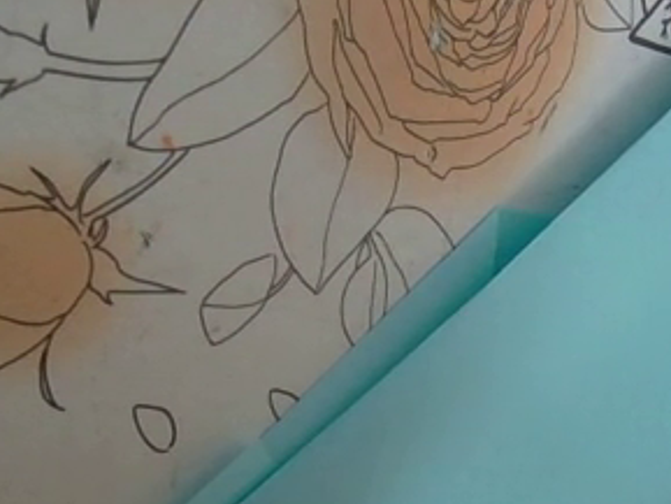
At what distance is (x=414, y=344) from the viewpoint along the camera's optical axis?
103 millimetres

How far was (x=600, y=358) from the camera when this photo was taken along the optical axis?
0.406ft

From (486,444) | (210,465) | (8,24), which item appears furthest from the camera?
(486,444)

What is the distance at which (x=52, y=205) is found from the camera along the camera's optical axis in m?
0.073

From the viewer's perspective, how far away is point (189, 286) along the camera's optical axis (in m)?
0.083

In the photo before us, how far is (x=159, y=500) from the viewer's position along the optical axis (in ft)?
0.282

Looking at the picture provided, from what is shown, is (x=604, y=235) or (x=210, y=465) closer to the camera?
(x=210, y=465)

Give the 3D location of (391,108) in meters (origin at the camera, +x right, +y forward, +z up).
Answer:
(0.005, 0.093, 0.014)

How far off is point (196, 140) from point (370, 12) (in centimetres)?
2.2

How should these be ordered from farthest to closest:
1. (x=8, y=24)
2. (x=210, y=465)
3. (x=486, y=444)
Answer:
1. (x=486, y=444)
2. (x=210, y=465)
3. (x=8, y=24)

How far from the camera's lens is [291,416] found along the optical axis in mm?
94

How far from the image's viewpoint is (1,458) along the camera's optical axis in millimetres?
75

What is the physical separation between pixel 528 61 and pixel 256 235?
0.128ft

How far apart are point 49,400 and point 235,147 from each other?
0.028 meters

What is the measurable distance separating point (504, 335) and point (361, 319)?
2.3 centimetres

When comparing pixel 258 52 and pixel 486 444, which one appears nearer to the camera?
pixel 258 52

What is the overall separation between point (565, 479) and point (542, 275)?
31 mm

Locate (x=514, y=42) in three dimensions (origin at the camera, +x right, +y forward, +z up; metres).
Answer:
(0.019, 0.102, 0.022)

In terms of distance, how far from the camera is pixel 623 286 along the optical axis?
4.85 inches

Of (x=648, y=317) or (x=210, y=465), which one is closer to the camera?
(x=210, y=465)

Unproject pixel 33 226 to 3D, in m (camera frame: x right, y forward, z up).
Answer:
(-0.024, 0.072, 0.002)

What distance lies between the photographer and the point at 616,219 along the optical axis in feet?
0.392

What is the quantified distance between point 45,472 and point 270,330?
25 mm
